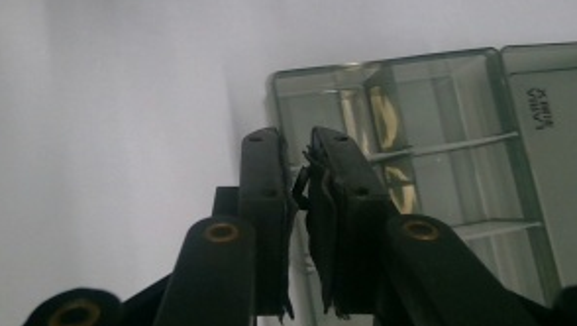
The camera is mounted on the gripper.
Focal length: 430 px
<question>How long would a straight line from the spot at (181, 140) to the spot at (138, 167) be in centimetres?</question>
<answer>2.9 cm</answer>
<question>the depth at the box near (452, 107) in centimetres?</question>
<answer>27.6 cm</answer>
